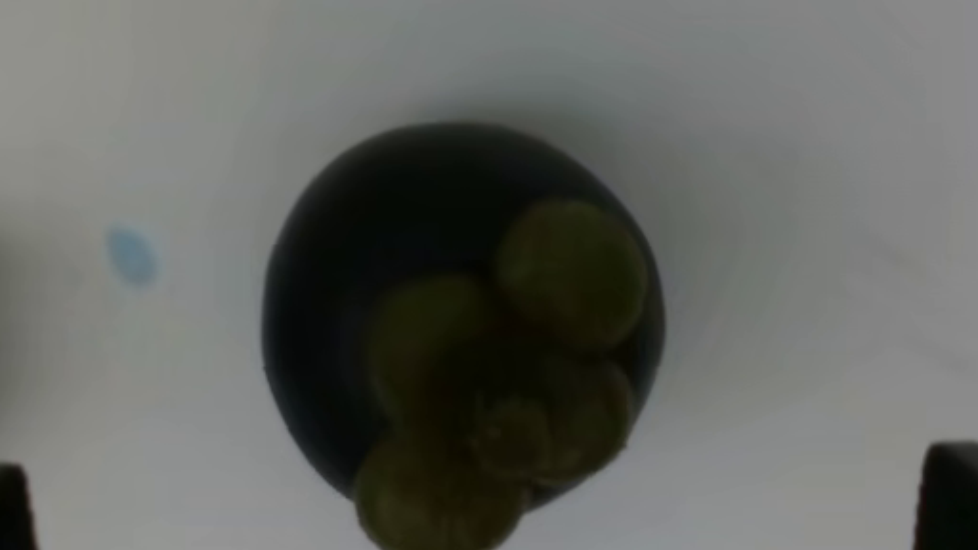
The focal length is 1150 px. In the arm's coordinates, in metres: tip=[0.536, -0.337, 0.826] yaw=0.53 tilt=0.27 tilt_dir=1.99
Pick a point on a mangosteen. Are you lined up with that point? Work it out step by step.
Mangosteen: pixel (457, 331)
Where the gripper would land: (461, 416)
Gap right in the image ≈ -0.001 m
Gap up in the image ≈ 0.011 m
Image right, in the arm's axes = (cos(yaw), sin(yaw)) = (cos(0.53), sin(0.53)) = (0.863, 0.506)
Image up, in the arm's axes = (-sin(yaw), cos(yaw)) = (-0.506, 0.863)
Move = gap right * image right + gap up * image up = -0.001 * (0.863, 0.506) + 0.011 * (-0.506, 0.863) = (-0.006, 0.009) m
Target = tip + move = (0.536, -0.337) + (-0.006, 0.009) = (0.530, -0.328) m
Length of the move = sqrt((-0.006)^2 + 0.009^2) = 0.011 m
Lined up (within 0.02 m)? 0.011 < 0.02, so yes
